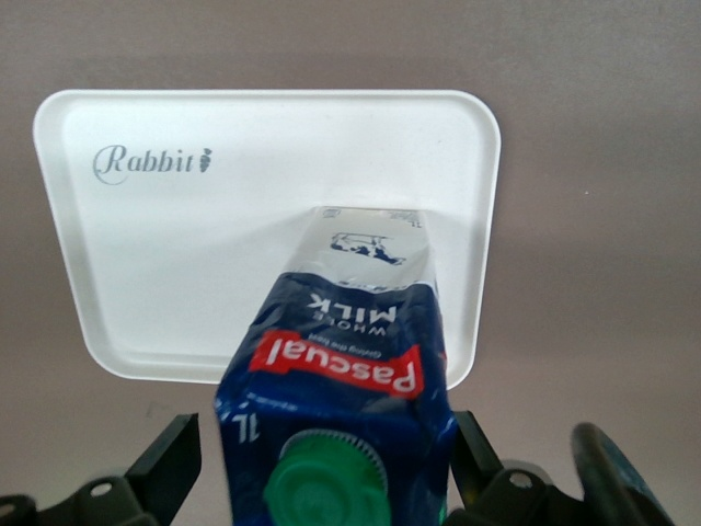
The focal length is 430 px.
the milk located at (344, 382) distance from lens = 5.0 in.
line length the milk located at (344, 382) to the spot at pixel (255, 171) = 7.9 in.
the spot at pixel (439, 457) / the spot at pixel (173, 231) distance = 10.3 in.
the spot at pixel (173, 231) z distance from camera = 12.2 in.
